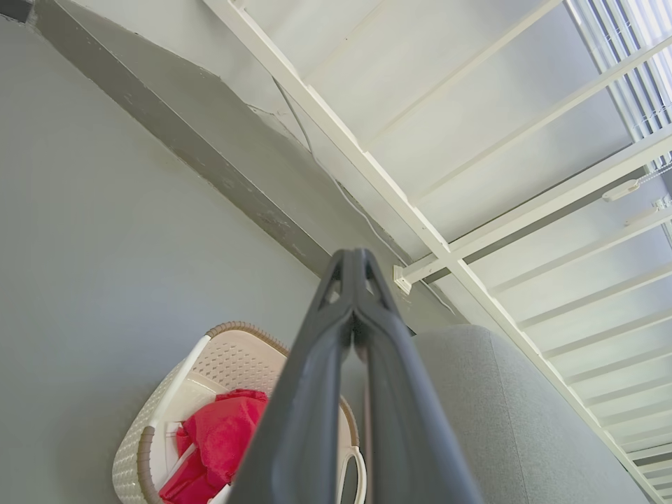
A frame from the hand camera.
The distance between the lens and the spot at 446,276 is 122 cm.
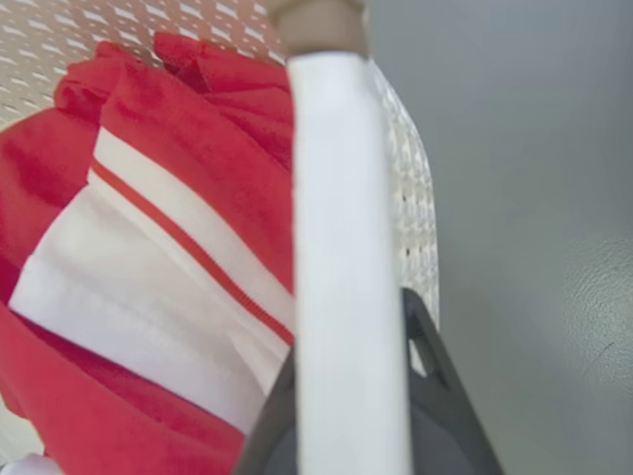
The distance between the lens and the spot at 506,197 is 33 cm.
